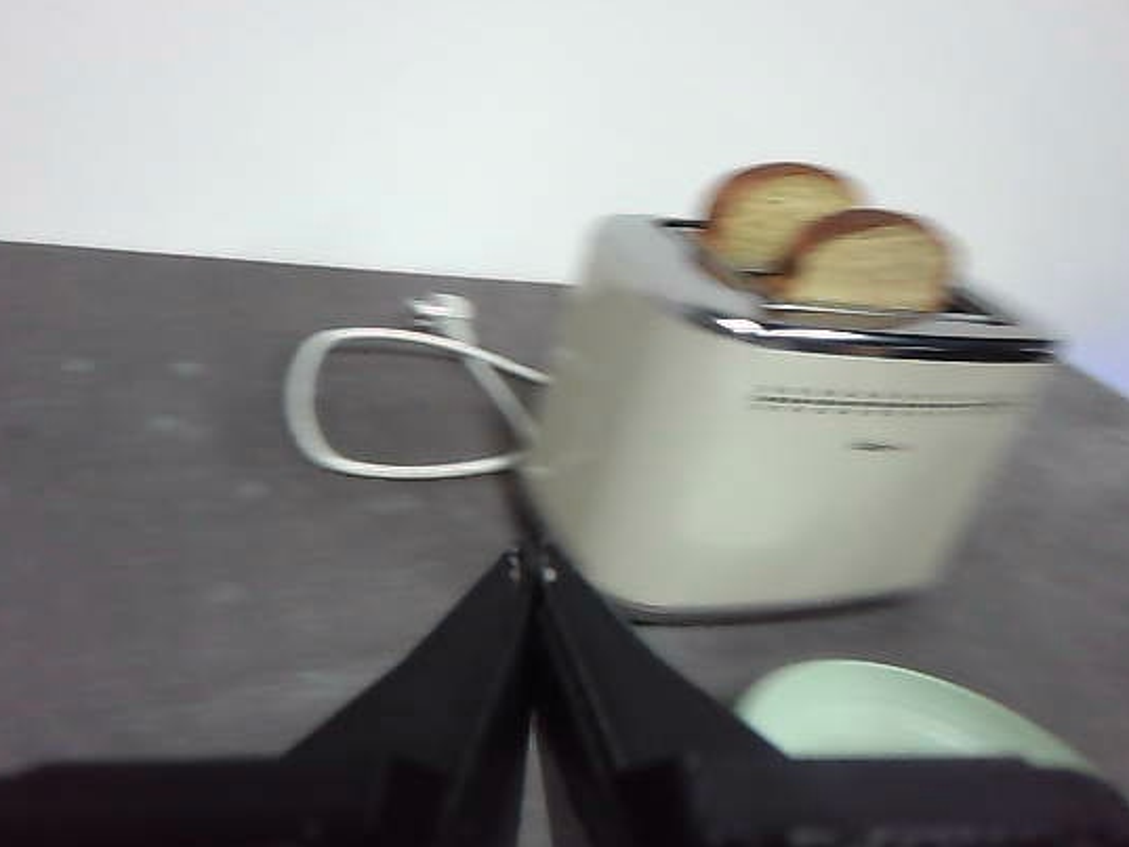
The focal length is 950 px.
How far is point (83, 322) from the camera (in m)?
0.656
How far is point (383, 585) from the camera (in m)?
0.484
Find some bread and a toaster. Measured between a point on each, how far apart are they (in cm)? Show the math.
Bread: at (764, 202), depth ≈ 50.6 cm
Toaster: at (741, 452), depth ≈ 44.1 cm
Offset across the image ≈ 13.1 cm
Depth offset = 50.6 − 44.1 = 6.5 cm
Straight-line distance = √(offset across the image² + depth offset²) = √(13.1² + 6.5²) = 14.6 cm
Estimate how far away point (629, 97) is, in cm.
88.4
